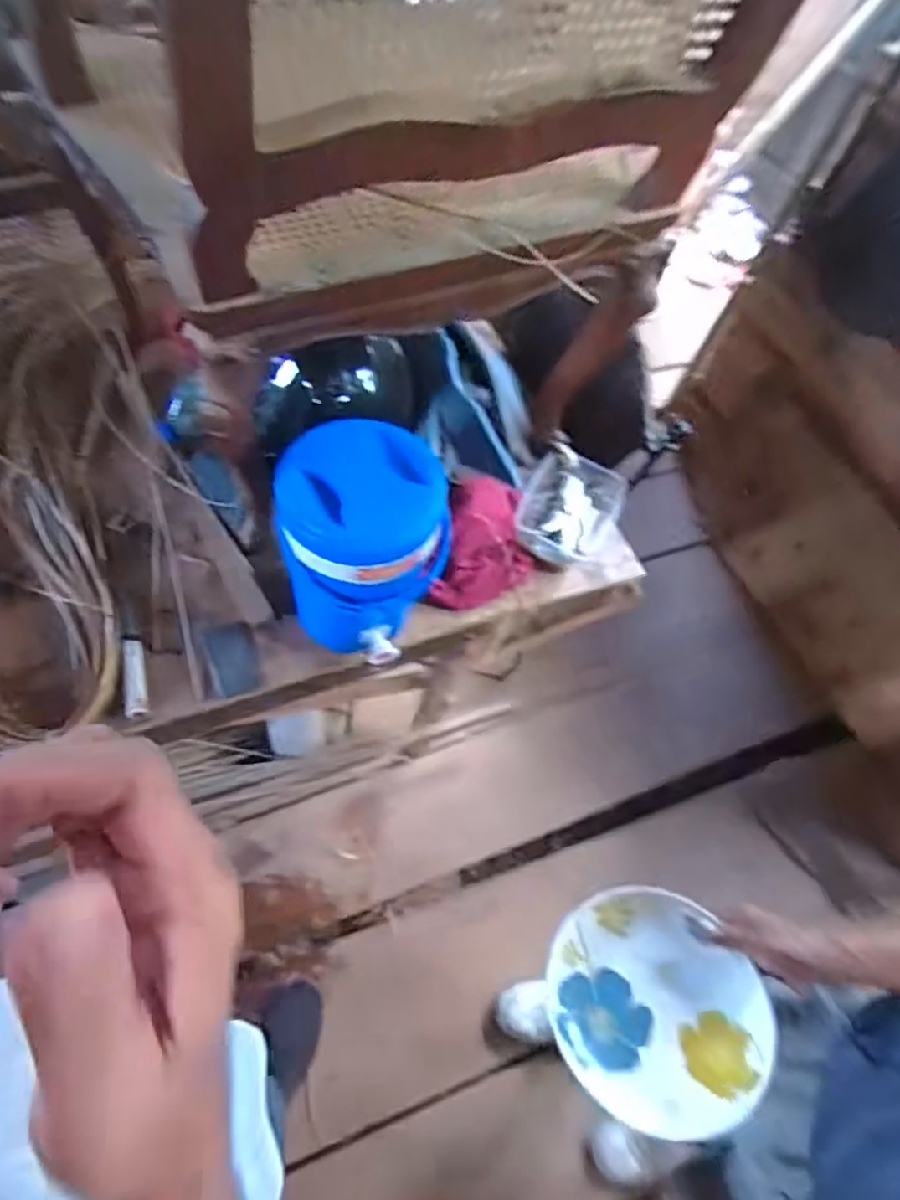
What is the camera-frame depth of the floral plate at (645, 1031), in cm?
66.2
